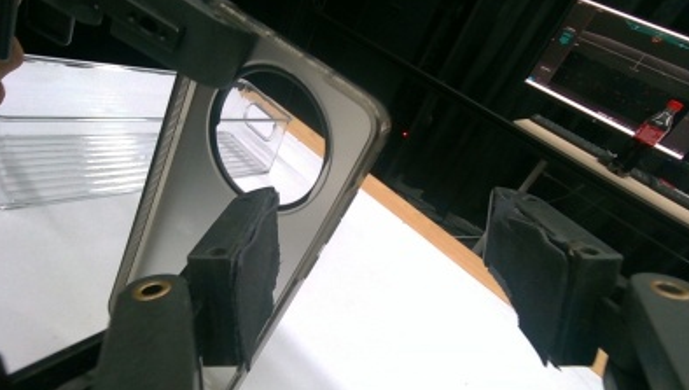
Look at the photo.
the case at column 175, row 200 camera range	15.2 cm
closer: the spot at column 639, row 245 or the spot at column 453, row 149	the spot at column 639, row 245
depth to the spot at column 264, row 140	43.4 cm
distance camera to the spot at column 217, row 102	14.2 cm
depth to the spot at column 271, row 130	43.4 cm
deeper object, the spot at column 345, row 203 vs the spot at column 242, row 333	the spot at column 345, row 203
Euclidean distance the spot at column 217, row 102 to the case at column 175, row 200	4.3 cm
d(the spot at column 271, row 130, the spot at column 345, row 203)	33.1 cm
